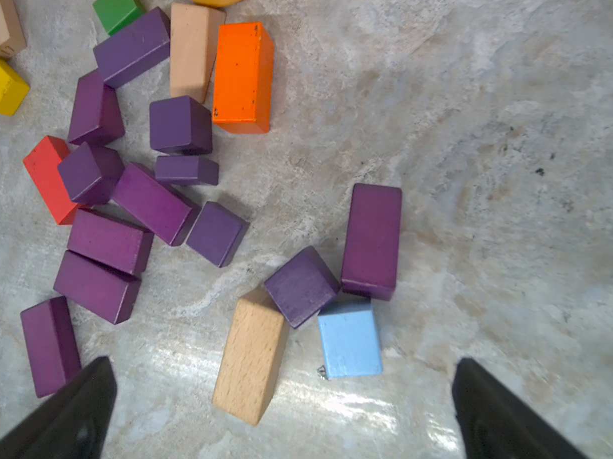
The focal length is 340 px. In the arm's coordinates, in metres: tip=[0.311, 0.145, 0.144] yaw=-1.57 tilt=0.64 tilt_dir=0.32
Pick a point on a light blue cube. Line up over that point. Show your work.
Light blue cube: pixel (347, 325)
Spot straight below the gripper: (337, 299)
Offset right in the picture ≈ 0.007 m
Offset up in the picture ≈ -0.011 m
Picture right, in the arm's axes = (cos(yaw), sin(yaw)) = (cos(-1.57), sin(-1.57)) = (0.001, -1.000)
Picture up, in the arm's axes = (-sin(yaw), cos(yaw)) = (1.000, 0.001)
Move = offset right · picture right + offset up · picture up = 0.007 · (0.001, -1.000) + (-0.011) · (1.000, 0.001) = (-0.011, -0.007) m
Target = tip + move = (0.311, 0.145) + (-0.011, -0.007) = (0.300, 0.138) m
Distance to move = √((-0.011)² + (-0.007)²) = 0.013 m
Lined up before moving (within 0.02 m)? 0.013 < 0.02, so yes
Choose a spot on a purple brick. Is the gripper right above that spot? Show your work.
Purple brick: pixel (370, 256)
Spot straight below the gripper: (337, 299)
Offset right in the picture ≈ 0.021 m
Offset up in the picture ≈ 0.025 m
Picture right, in the arm's axes = (cos(yaw), sin(yaw)) = (cos(-1.57), sin(-1.57)) = (0.001, -1.000)
Picture up, in the arm's axes = (-sin(yaw), cos(yaw)) = (1.000, 0.001)
Move = offset right · picture right + offset up · picture up = 0.021 · (0.001, -1.000) + 0.025 · (1.000, 0.001) = (0.025, -0.021) m
Target = tip + move = (0.311, 0.145) + (0.025, -0.021) = (0.336, 0.124) m
Distance to move = √(0.025² + (-0.021)²) = 0.033 m
Lined up (within 0.02 m)? 0.033 ≥ 0.02, so no
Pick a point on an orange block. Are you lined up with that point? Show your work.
Orange block: pixel (244, 50)
Spot straight below the gripper: (337, 299)
Offset right in the picture ≈ -0.055 m
Offset up in the picture ≈ 0.146 m
Picture right, in the arm's axes = (cos(yaw), sin(yaw)) = (cos(-1.57), sin(-1.57)) = (0.001, -1.000)
Picture up, in the arm's axes = (-sin(yaw), cos(yaw)) = (1.000, 0.001)
Move = offset right · picture right + offset up · picture up = -0.055 · (0.001, -1.000) + 0.146 · (1.000, 0.001) = (0.146, 0.055) m
Target = tip + move = (0.311, 0.145) + (0.146, 0.055) = (0.457, 0.200) m
Distance to move = √(0.146² + 0.055²) = 0.156 m
Lined up (within 0.02 m)? 0.156 ≥ 0.02, so no
